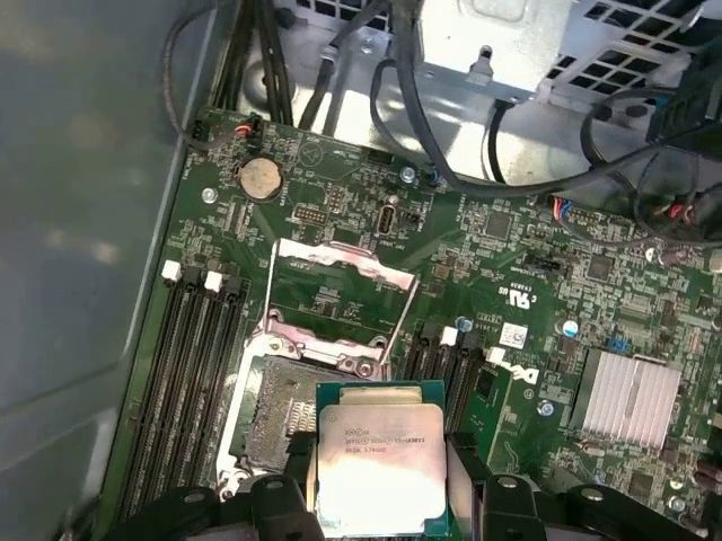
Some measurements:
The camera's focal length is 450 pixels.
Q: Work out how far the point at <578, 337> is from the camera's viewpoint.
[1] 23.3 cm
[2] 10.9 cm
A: 1
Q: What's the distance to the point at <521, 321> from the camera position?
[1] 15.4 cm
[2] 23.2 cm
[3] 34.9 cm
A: 2
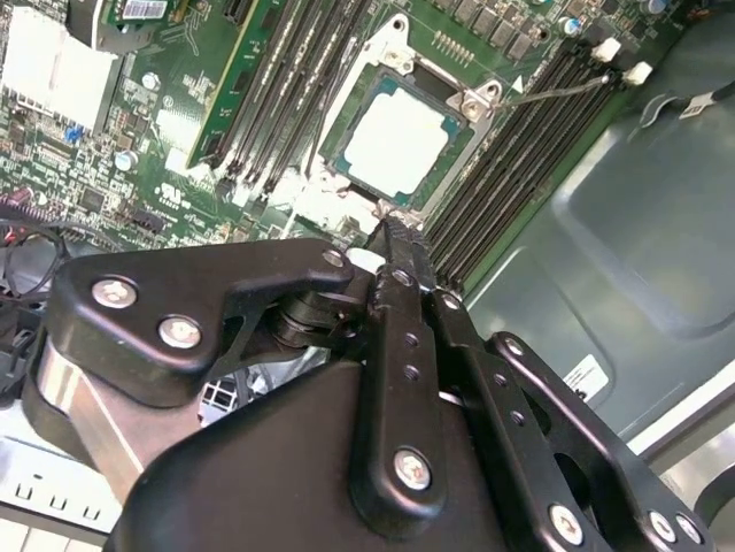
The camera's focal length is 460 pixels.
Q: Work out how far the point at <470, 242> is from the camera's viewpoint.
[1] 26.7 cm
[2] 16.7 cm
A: 1
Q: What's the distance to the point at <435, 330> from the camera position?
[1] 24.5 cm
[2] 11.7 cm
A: 2
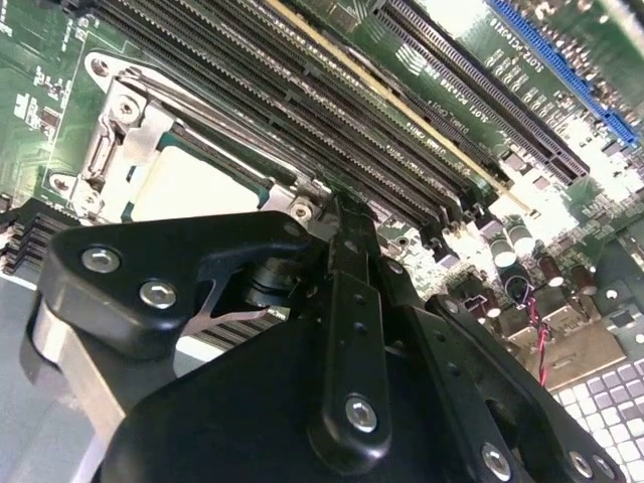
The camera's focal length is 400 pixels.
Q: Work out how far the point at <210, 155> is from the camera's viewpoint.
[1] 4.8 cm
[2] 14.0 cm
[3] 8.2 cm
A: 2
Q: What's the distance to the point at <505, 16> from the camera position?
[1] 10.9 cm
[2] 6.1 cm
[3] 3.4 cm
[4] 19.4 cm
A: 1
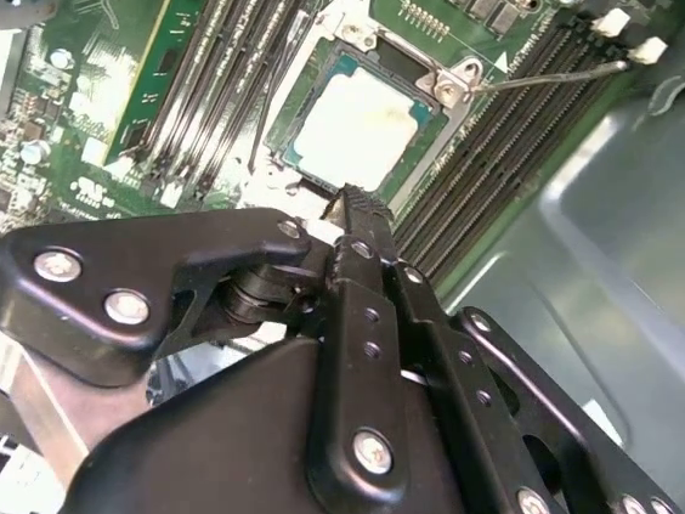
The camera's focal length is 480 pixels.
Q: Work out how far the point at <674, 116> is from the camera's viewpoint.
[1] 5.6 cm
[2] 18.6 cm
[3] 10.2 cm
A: 2
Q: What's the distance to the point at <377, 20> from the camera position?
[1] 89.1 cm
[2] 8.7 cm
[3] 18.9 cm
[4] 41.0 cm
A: 3
